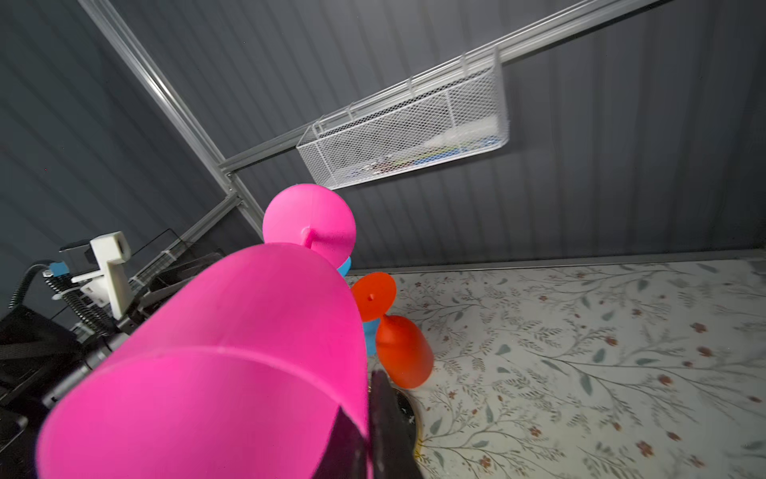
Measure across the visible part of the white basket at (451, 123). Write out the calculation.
True size ≈ 38.7 cm
Edge pixels: (308, 170), (504, 99)
Apparent size = √((504 - 308)² + (170 - 99)²) = 208 px
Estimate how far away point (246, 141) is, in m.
0.781
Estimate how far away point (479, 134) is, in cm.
43.5
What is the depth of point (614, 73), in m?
0.413
